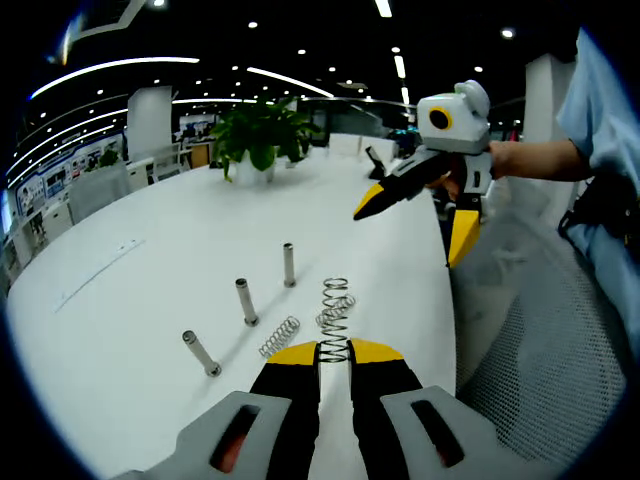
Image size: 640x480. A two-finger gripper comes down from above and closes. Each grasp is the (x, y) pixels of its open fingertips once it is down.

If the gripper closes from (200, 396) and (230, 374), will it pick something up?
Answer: No

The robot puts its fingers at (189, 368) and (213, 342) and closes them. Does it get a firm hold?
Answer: Yes

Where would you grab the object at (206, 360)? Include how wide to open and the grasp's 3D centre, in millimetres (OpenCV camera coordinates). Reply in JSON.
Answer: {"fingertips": [[188, 365], [216, 345]], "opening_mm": 35, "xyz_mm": [-109, 98, 141]}

